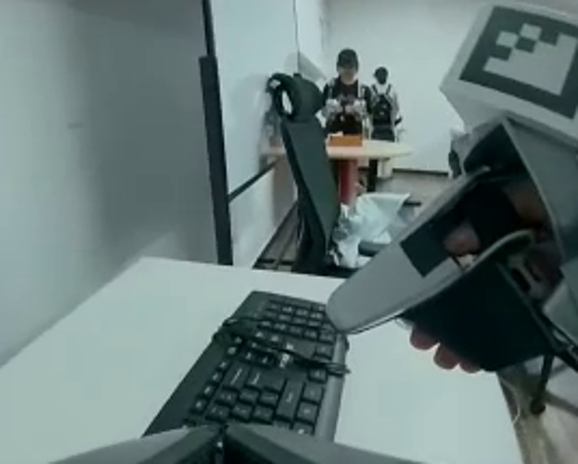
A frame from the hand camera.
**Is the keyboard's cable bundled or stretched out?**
Bundled, lying across the keys.

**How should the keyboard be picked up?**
Grip its sides, keeping the cable secure.

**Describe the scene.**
A black keyboard lies on a white table, with a hand holding a grey device with a black and white square marker on the right. Behind the table are a dark office chair and some white plastic-like material. Two people stand near another table at the far end of the room.

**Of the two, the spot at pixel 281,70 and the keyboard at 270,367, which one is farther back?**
The spot at pixel 281,70.

